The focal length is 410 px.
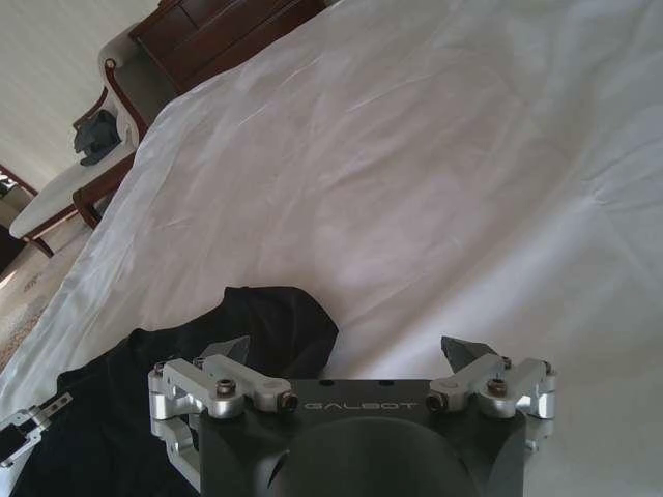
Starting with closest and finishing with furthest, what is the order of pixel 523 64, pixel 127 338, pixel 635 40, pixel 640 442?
pixel 640 442 → pixel 635 40 → pixel 523 64 → pixel 127 338

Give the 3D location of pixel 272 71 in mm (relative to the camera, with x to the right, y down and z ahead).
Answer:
(-132, -438, 979)

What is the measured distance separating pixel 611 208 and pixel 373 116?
336 millimetres

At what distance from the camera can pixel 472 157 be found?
1.335ft

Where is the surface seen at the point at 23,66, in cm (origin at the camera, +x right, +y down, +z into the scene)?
(-238.5, -145.7, 314.6)

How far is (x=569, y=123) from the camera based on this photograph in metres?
0.369

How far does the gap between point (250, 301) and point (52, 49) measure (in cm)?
368.9

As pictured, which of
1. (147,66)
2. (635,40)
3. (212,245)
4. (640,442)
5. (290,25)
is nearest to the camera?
(640,442)

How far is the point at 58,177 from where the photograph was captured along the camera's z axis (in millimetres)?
3632

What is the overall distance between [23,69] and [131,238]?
135.90 inches

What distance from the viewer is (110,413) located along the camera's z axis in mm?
436

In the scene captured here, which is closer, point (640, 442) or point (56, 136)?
point (640, 442)

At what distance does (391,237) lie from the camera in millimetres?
397

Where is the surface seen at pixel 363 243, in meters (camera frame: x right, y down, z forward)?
(0.036, -0.008, 0.411)

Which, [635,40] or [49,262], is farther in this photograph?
[49,262]

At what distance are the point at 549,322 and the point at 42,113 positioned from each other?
4.221 meters

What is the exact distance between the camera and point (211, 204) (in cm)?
66.8

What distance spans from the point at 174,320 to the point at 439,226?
1.110 feet

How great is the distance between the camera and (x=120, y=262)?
70.6 centimetres

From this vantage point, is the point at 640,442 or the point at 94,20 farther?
the point at 94,20

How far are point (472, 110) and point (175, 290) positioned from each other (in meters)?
0.436

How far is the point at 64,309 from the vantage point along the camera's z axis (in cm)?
74.1

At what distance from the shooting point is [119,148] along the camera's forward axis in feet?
9.760
